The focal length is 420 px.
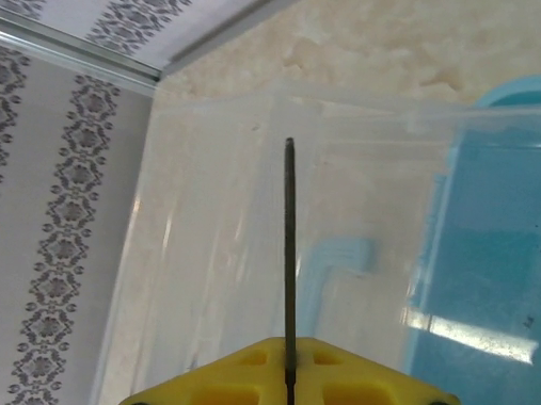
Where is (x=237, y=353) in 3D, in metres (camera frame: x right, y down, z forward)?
(-0.006, 0.029, 0.082)

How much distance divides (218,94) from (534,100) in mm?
387

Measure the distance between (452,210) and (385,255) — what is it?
0.11 meters

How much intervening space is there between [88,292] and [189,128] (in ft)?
1.11

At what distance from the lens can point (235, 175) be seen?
41.2cm

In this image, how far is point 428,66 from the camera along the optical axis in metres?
0.25

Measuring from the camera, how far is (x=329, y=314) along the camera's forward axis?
0.907 feet

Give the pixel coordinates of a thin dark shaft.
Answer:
(289,239)

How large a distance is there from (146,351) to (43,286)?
244 millimetres

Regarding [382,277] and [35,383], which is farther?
[35,383]

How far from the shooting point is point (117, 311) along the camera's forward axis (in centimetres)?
61.5

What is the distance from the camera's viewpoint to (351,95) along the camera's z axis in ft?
0.98

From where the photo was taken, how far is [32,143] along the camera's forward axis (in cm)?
63.4

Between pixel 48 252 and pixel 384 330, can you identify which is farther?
pixel 48 252

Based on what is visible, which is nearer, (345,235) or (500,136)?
(500,136)

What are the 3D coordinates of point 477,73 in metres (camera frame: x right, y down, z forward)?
(0.112, -0.070, 0.221)

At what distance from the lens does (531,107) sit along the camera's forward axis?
124mm

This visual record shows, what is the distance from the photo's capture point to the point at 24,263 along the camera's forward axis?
62.9cm
